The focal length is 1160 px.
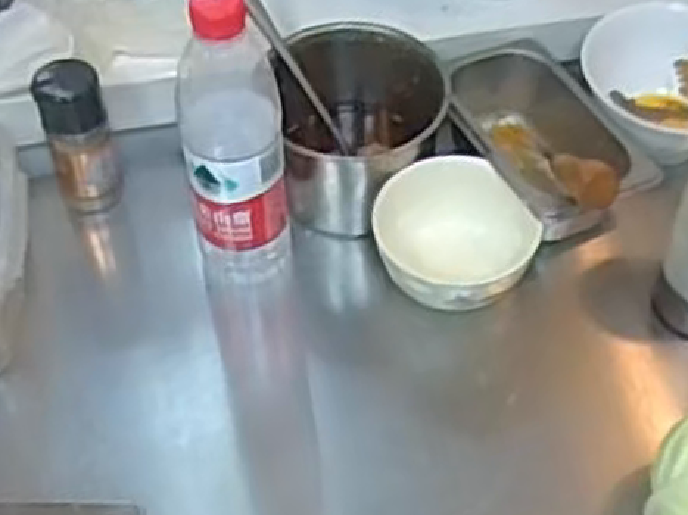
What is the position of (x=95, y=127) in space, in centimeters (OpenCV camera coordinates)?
(-17.2, -9.1, 82.6)

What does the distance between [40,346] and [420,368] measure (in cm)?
27.4

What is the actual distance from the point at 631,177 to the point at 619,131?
0.035 metres

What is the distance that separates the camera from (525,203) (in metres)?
0.773

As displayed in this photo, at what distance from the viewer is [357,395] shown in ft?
2.946

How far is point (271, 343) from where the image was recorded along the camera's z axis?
894 millimetres

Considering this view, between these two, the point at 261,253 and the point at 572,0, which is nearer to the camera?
the point at 261,253

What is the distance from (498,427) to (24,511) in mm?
340

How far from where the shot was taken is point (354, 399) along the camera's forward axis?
89.9cm

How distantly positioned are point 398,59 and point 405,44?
2.1 centimetres

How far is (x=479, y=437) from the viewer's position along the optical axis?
857 millimetres

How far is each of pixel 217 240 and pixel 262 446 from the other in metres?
0.185

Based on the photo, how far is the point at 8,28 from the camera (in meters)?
0.822

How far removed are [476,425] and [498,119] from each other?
246mm

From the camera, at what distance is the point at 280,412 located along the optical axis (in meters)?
0.900

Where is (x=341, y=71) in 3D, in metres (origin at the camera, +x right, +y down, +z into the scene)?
(-0.001, -0.139, 0.864)

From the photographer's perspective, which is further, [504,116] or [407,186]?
[504,116]

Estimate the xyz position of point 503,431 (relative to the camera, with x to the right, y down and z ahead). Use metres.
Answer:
(0.119, 0.130, 0.858)

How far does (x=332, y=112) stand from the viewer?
87.5 centimetres

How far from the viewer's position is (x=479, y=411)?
853mm
